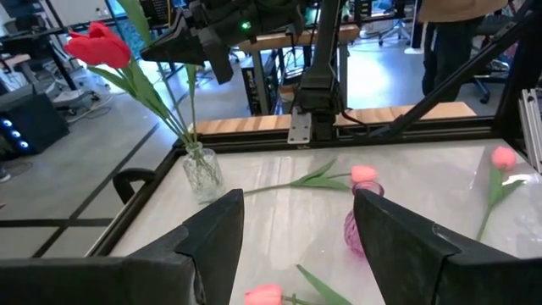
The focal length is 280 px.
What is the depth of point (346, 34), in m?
1.622
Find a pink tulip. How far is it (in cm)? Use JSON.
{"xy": [503, 158], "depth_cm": 46.8}
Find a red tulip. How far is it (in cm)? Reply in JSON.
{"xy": [98, 47], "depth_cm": 32.3}
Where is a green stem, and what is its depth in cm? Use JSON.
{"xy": [489, 207], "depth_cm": 41.4}
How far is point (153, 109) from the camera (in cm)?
40.4
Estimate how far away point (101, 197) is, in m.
2.015
